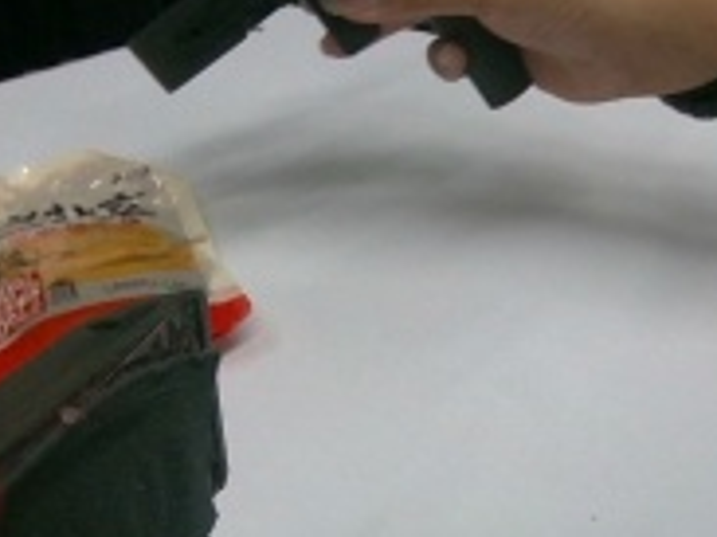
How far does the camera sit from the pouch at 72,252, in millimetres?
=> 331
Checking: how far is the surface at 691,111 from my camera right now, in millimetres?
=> 308
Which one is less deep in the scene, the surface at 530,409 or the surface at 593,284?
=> surface at 530,409
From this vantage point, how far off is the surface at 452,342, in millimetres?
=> 302
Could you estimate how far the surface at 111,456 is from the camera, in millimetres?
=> 77
